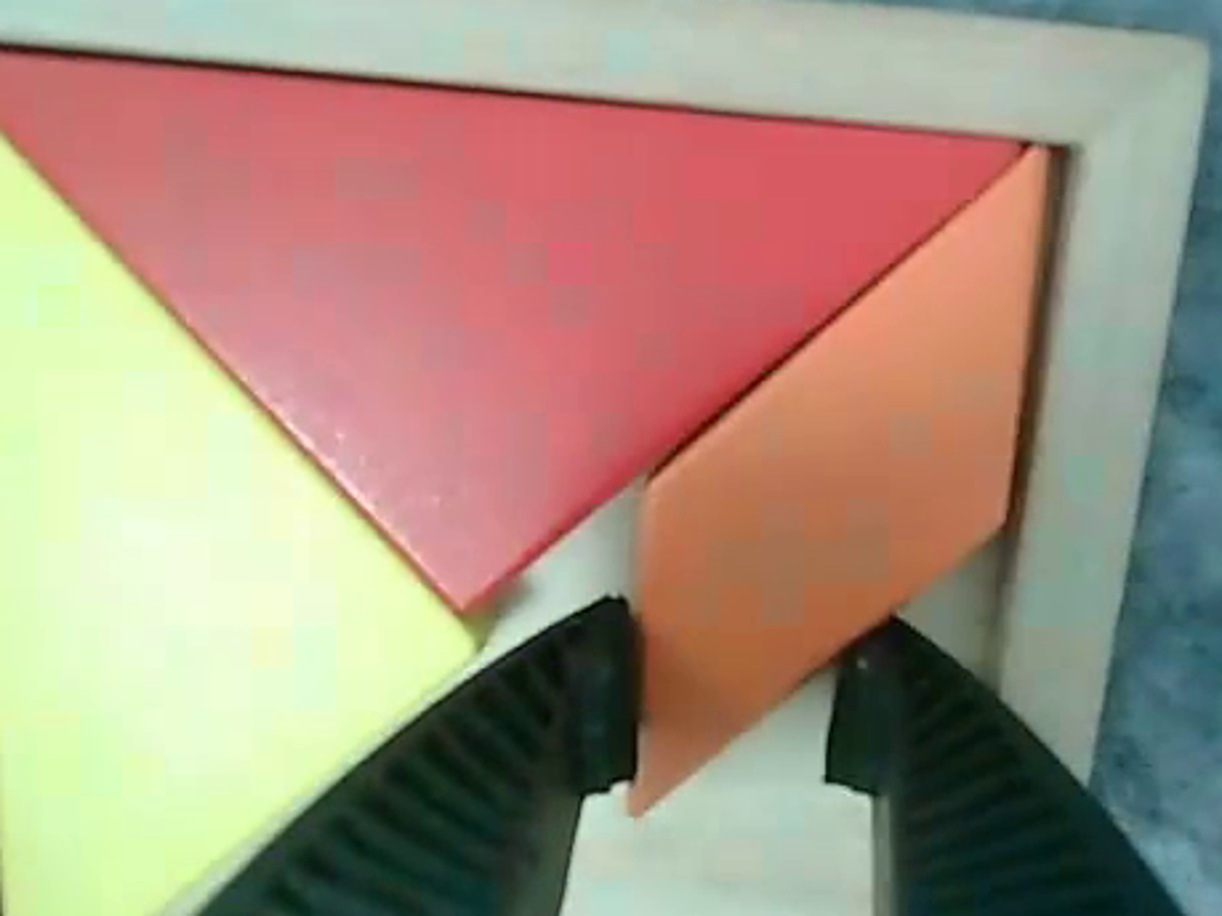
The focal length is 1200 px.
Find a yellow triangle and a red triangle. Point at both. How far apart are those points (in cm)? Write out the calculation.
Yellow triangle: at (206, 635), depth ≈ 12.2 cm
Red triangle: at (491, 296), depth ≈ 11.3 cm
Offset in the image plane ≈ 4.5 cm
Depth offset = 12.2 - 11.3 = 0.9 cm
Straight-line distance = √(offset in the image plane² + depth offset²) = √(4.5² + 0.9²) = 4.6 cm
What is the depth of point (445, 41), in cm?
10.7
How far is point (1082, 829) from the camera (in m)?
0.095
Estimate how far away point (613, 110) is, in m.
0.109
